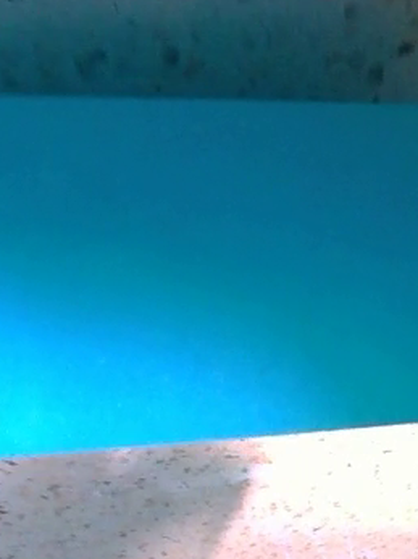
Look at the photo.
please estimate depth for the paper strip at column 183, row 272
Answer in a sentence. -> The paper strip at column 183, row 272 sits about 5.9 centimetres away.
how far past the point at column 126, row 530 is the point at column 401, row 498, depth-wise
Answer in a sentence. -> The point at column 401, row 498 is 4.6 centimetres farther back.
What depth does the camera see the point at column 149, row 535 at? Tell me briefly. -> About 23.1 centimetres.
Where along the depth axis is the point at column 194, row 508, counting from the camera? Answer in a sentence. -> That's 22.1 centimetres.
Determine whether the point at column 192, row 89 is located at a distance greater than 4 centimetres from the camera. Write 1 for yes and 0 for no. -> 1
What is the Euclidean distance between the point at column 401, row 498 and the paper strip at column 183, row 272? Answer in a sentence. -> My estimate is 24.5 centimetres.
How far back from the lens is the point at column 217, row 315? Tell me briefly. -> Estimated at 5.9 centimetres.
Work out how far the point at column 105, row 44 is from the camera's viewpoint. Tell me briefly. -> Somewhere near 8.3 centimetres.
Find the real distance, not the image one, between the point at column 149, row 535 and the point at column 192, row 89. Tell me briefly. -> Looks like 18.5 centimetres.
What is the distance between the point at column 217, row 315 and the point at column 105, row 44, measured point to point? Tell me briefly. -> Just about 4.4 centimetres.
